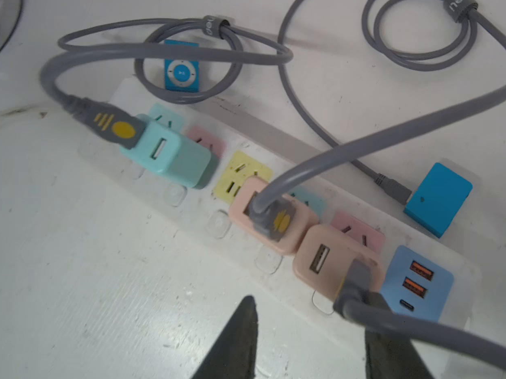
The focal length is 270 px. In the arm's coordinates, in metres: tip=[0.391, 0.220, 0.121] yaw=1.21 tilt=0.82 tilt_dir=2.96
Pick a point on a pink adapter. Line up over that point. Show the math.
Pink adapter: at (324, 261)
Where the gripper would land: (316, 298)
Error right in the image: about 0.004 m
Error up in the image: about 0.014 m
Image right, in the arm's axes = (cos(yaw), sin(yaw)) = (cos(1.21), sin(1.21)) = (0.353, 0.936)
Image up, in the arm's axes = (-sin(yaw), cos(yaw)) = (-0.936, 0.353)
Move = error right * image right + error up * image up = 0.004 * (0.353, 0.936) + 0.014 * (-0.936, 0.353) = (-0.012, 0.009) m
Goal = tip + move = (0.391, 0.220) + (-0.012, 0.009) = (0.379, 0.229) m
Length of the move = sqrt((-0.012)^2 + 0.009^2) = 0.015 m
Lined up before the move (within 0.02 m)? 0.015 < 0.02, so yes
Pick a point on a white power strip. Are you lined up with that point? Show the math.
White power strip: at (176, 195)
Where the gripper would land: (316, 298)
Error right in the image: about -0.102 m
Error up in the image: about 0.053 m
Image right, in the arm's axes = (cos(yaw), sin(yaw)) = (cos(1.21), sin(1.21)) = (0.353, 0.936)
Image up, in the arm's axes = (-sin(yaw), cos(yaw)) = (-0.936, 0.353)
Move = error right * image right + error up * image up = -0.102 * (0.353, 0.936) + 0.053 * (-0.936, 0.353) = (-0.086, -0.077) m
Goal = tip + move = (0.391, 0.220) + (-0.086, -0.077) = (0.305, 0.143) m
Length of the move = sqrt((-0.086)^2 + (-0.077)^2) = 0.115 m
Lined up (within 0.02 m)? 0.115 >= 0.02, so no
